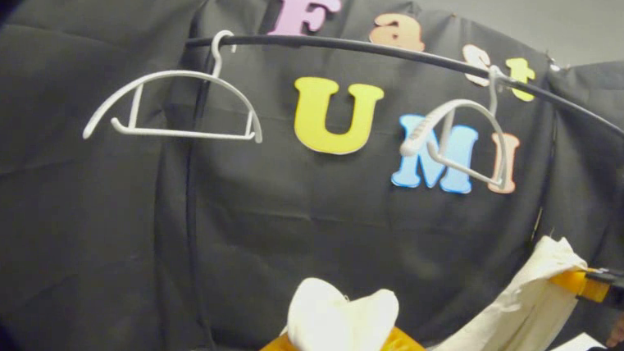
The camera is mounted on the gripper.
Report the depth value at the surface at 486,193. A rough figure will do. 0.94 metres.
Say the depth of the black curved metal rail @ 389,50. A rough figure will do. 0.32 metres.
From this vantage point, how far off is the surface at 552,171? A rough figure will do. 0.89 metres.
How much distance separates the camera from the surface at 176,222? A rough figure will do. 0.89 metres.
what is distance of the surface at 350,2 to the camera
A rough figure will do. 0.95 metres.
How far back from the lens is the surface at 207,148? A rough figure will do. 0.89 metres.
